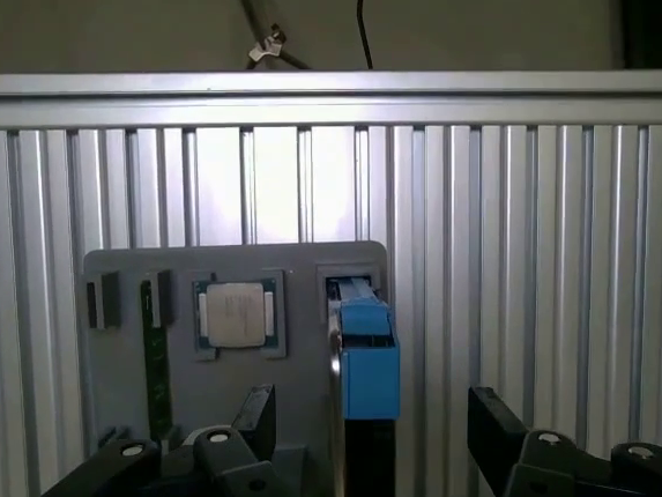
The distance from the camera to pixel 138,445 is 0.099 meters.
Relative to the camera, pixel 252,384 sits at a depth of 0.311 meters.
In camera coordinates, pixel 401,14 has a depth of 1.001 meters.
